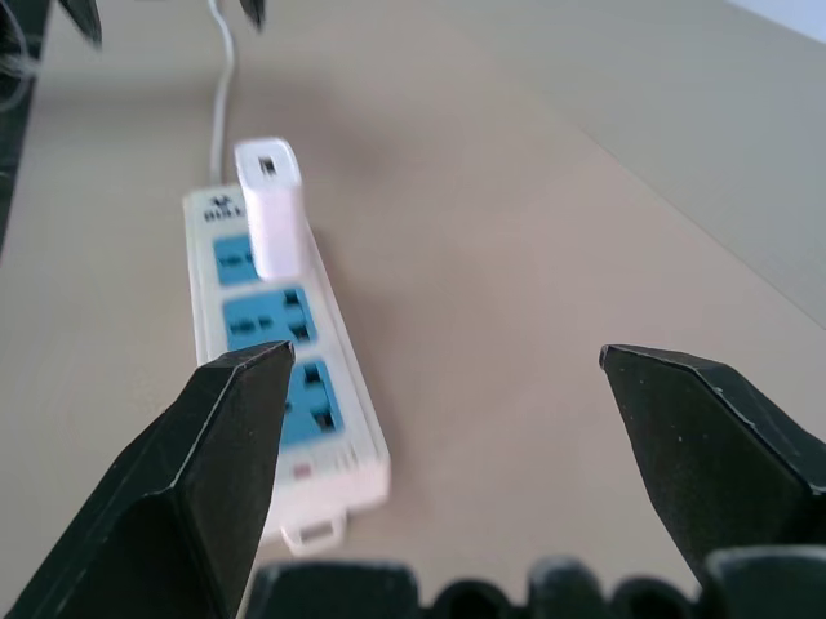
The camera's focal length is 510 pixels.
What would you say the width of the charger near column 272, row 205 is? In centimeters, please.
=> That'd be about 2.1 cm.
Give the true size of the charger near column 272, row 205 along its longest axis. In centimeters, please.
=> Maybe 5.8 cm.
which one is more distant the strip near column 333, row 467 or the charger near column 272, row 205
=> The farther one is the charger.
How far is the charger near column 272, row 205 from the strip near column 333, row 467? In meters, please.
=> 0.099 m
